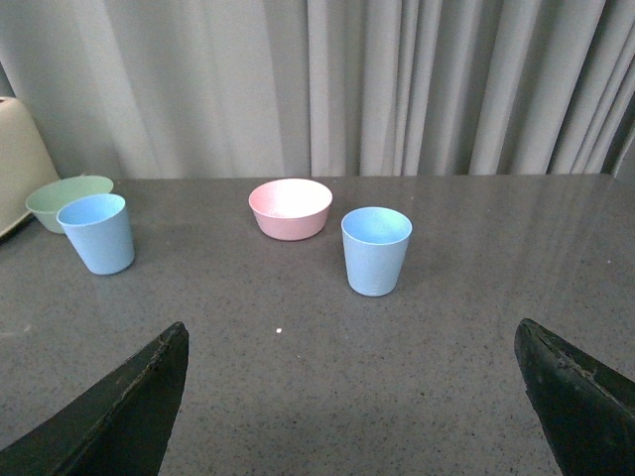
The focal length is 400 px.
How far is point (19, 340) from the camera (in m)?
0.41
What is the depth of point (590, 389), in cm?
7.5
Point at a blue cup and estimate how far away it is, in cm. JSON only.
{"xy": [375, 232], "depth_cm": 47.4}
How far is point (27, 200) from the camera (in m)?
0.59
